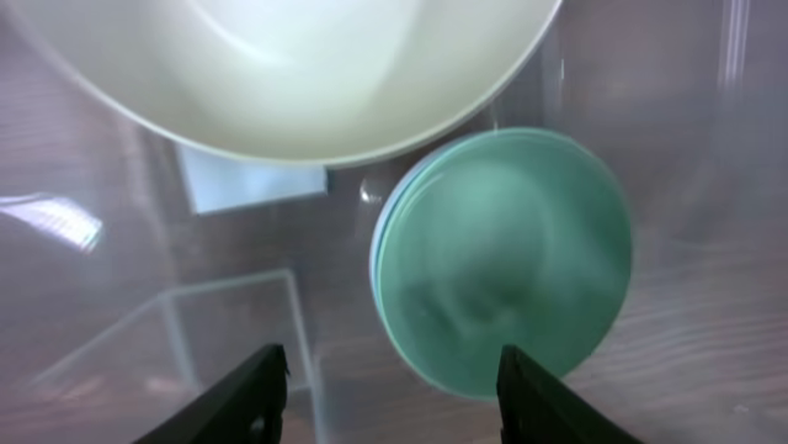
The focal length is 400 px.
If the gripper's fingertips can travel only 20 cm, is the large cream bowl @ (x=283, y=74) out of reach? no
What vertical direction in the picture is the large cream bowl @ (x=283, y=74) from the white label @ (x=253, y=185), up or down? up
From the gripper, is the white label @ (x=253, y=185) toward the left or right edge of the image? left
